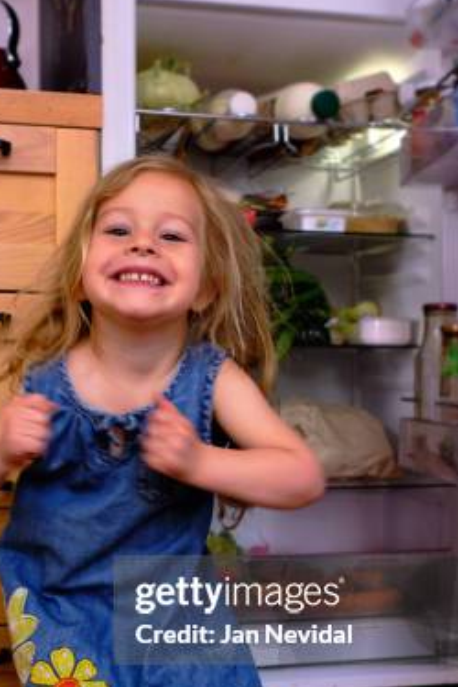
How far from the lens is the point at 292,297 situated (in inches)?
63.4

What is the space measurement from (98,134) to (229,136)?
1.26ft

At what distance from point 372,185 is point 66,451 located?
1.03 m

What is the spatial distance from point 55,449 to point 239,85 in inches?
40.6

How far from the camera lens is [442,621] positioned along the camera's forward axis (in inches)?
62.4

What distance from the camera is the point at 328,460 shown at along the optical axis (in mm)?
1603

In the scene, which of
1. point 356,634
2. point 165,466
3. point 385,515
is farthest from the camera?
point 385,515

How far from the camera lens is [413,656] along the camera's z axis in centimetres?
150

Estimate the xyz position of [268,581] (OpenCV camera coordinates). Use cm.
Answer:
(7, 40, 161)

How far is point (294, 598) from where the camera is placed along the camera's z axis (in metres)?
1.60

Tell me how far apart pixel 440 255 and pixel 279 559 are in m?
0.59

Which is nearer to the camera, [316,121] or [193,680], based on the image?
[193,680]

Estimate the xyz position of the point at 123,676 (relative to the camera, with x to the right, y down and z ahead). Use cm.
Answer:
(-11, 36, 103)

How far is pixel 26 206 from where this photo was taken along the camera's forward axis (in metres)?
1.28

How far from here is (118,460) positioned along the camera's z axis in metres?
1.09

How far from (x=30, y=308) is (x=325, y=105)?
63 centimetres

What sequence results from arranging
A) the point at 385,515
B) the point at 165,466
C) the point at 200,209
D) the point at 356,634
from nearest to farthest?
the point at 165,466
the point at 200,209
the point at 356,634
the point at 385,515

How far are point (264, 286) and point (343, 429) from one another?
0.42 metres

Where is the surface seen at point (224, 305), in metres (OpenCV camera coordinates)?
(-0.01, -0.05, 1.21)

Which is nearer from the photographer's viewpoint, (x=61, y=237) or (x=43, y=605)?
(x=43, y=605)

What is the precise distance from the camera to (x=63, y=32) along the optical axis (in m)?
1.60

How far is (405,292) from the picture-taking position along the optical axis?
179cm

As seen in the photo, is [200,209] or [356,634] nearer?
[200,209]
